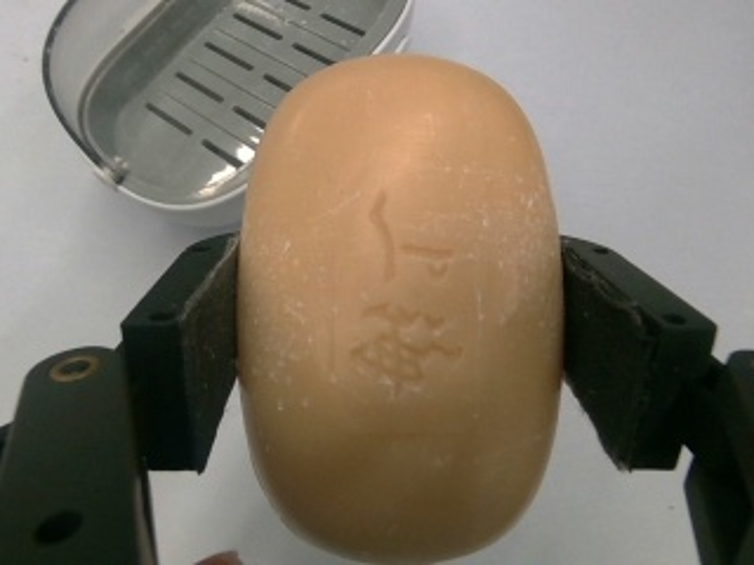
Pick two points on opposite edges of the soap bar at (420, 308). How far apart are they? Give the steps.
Real size ≈ 5.6 cm
Endpoints: (239, 308), (561, 308)
Size in pixels = 561 - 239 = 322 px
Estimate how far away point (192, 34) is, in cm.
19.1
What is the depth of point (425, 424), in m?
0.08
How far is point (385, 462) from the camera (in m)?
0.08
